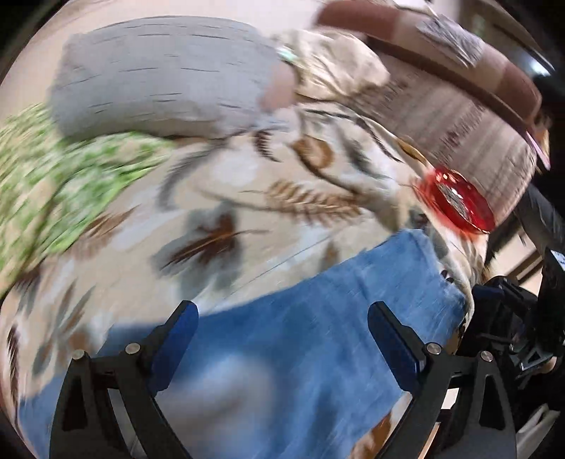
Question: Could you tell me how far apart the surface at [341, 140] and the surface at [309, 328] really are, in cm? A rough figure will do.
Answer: 45 cm.

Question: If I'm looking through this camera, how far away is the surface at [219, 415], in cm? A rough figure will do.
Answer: 14 cm.

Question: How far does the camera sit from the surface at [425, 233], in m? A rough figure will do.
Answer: 0.29 m.

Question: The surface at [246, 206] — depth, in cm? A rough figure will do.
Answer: 32 cm.

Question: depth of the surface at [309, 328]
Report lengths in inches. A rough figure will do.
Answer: 8 in.

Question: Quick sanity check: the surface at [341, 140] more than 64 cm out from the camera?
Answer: Nope.

